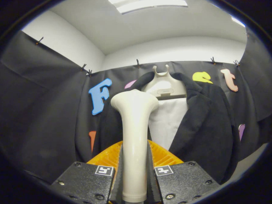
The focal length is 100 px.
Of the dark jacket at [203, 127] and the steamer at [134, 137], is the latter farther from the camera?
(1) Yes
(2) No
2

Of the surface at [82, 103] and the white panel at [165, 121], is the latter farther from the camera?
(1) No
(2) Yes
1

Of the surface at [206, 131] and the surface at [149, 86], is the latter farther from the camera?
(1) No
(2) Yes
2

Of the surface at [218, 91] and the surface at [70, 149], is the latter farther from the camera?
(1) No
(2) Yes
2

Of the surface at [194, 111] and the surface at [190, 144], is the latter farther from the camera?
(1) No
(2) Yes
1

